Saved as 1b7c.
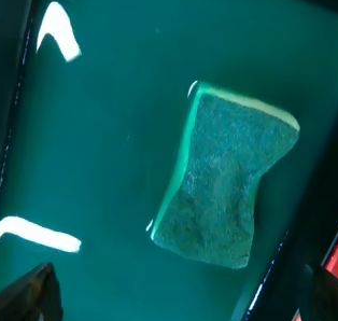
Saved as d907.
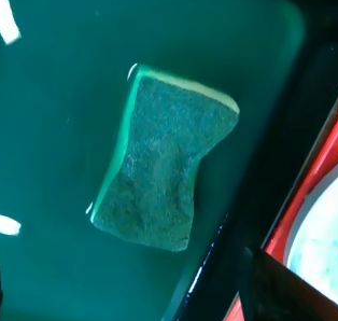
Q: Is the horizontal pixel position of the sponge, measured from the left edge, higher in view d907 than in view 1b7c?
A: no
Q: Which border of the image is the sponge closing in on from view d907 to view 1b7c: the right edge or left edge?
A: right edge
